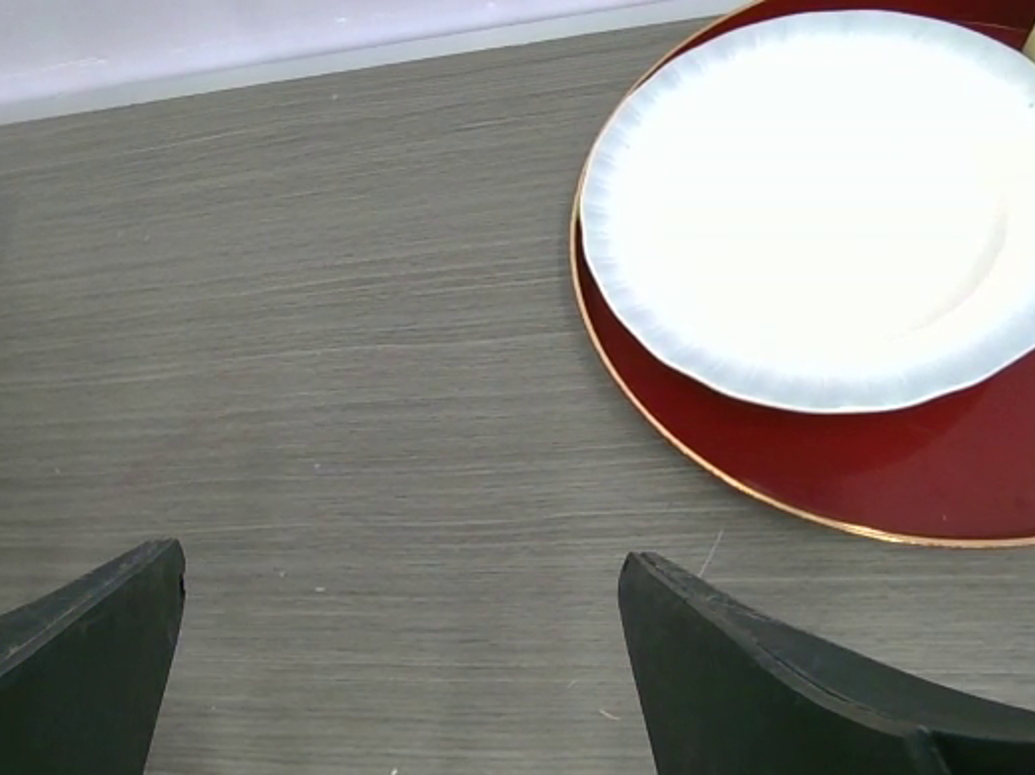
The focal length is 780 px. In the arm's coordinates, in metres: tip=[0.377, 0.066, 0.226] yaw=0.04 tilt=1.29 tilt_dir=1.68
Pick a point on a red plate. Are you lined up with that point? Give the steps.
Red plate: at (948, 469)
Spot straight below the gripper: (521, 704)
Gap right in the picture ≈ 0.182 m
Gap up in the picture ≈ 0.087 m
Picture right, in the arm's axes = (cos(yaw), sin(yaw)) = (cos(0.04), sin(0.04)) = (0.999, 0.040)
Picture up, in the arm's axes = (-sin(yaw), cos(yaw)) = (-0.040, 0.999)
Move = gap right · picture right + gap up · picture up = 0.182 · (0.999, 0.040) + 0.087 · (-0.040, 0.999) = (0.178, 0.094) m
New position = tip + move = (0.377, 0.066) + (0.178, 0.094) = (0.555, 0.160) m
Distance to move = √(0.178² + 0.094²) = 0.201 m
Lined up (within 0.02 m)? 0.201 ≥ 0.02, so no
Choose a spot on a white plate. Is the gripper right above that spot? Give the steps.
White plate: at (814, 200)
Spot straight below the gripper: (521, 704)
Gap right in the picture ≈ 0.153 m
Gap up in the picture ≈ 0.222 m
Picture right, in the arm's axes = (cos(yaw), sin(yaw)) = (cos(0.04), sin(0.04)) = (0.999, 0.040)
Picture up, in the arm's axes = (-sin(yaw), cos(yaw)) = (-0.040, 0.999)
Move = gap right · picture right + gap up · picture up = 0.153 · (0.999, 0.040) + 0.222 · (-0.040, 0.999) = (0.144, 0.228) m
New position = tip + move = (0.377, 0.066) + (0.144, 0.228) = (0.521, 0.294) m
Distance to move = √(0.144² + 0.228²) = 0.270 m
Lined up (within 0.02 m)? 0.270 ≥ 0.02, so no
